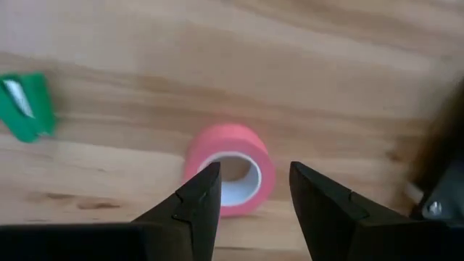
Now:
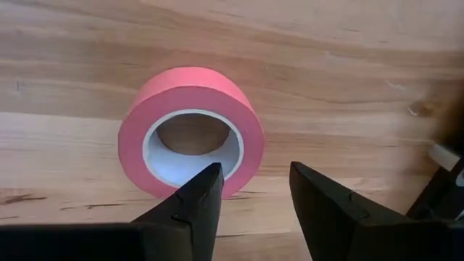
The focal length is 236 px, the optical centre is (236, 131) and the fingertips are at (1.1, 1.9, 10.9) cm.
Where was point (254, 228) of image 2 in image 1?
[263, 243]
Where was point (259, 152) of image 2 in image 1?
[272, 182]
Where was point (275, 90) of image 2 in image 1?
[284, 141]
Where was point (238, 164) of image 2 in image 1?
[256, 191]
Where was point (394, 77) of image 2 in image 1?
[369, 135]
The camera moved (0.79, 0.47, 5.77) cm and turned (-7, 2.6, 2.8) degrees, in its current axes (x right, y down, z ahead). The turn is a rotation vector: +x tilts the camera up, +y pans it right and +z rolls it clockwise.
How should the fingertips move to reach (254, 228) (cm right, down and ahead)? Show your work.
Match in image 1: (263, 243)
Lens distortion: small
Corrected for the turn = (263, 243) rotated by (7, -2.6, -2.8) degrees = (256, 208)
Disparity in y = 208 - 228 = -20 px
Pixels from centre = 208 - 131 = 77 px
Depth = (focal length · move down - pixels from centre · move ahead) / disparity = (236 · 0.47 - 77 · 5.77) / (-20) = (110.92 - 444.29) / (-20) = -333.37 / (-20) = 16.7 cm
Right of the camera = (x - centre x) · depth / focal length = (254 - 236) · 16.7 / 236 = 1.3 cm
Down from the camera = (y - centre y) · depth / focal length = (228 - 131) · 16.7 / 236 = 6.9 cm
Offset = (right, down, depth) - fingertips = (1.3, 6.9, 16.7) - (1.1, 1.9, 10.9) = (0.2, 5.0, 5.8) cm
Between the fingers? no
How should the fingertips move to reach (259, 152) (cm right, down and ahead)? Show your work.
Match in image 1: (272, 182)
Lens distortion: small
Corrected for the turn = (272, 182) rotated by (7, -2.6, -2.8) degrees = (262, 151)
Disparity in x = 262 - 259 = 3 px, too small to triangulate
Depth by eye ≈ 11.1 cm
Right of the camera = (x - centre x) · depth / focal length = (259 - 236) · 11.1 / 236 = 1.1 cm
Down from the camera = (y - centre y) · depth / focal length = (152 - 131) · 11.1 / 236 = 1.0 cm
Offset = (right, down, depth) - fingertips = (1.1, 1.0, 11.1) - (1.1, 1.9, 10.9) = (0.0, -0.9, 0.2) cm
Between the fingers? yes
